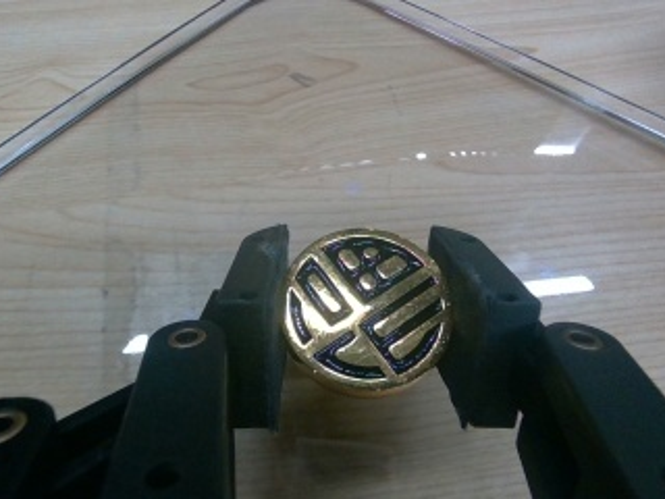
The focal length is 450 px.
**Determine the physical width of the gold knob.**
1.1 in

